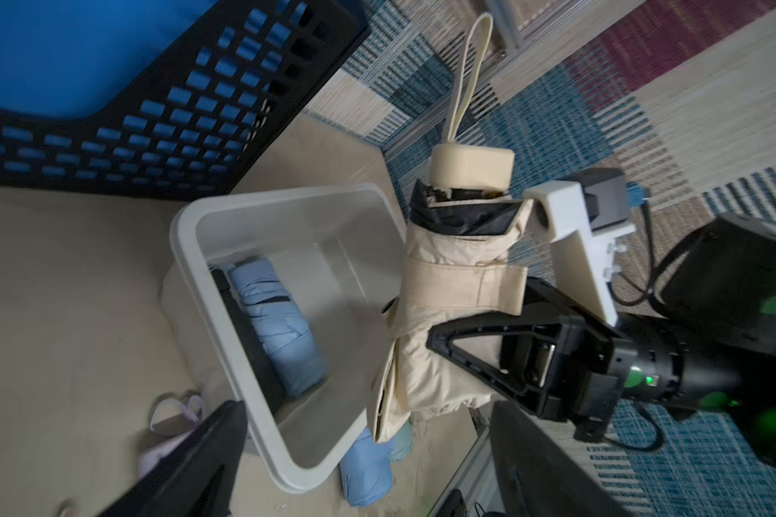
If a fog effect that thickens with distance were added to this image, which of the folded cream umbrella seen at (455, 287) or the blue umbrella seen at (275, 322) would look more washed out? the blue umbrella
A tool is carried from the blue umbrella seen at (275, 322) straight over to the folded cream umbrella seen at (455, 287). Does it head right or left in the picture? right
Were the folded cream umbrella seen at (455, 287) moved across to the gripper's other side, would it appear left of the gripper in the image? yes
Would a student be correct in claiming the camera is closer to the folded cream umbrella seen at (455, 287) than to the blue umbrella seen at (275, 322)? yes
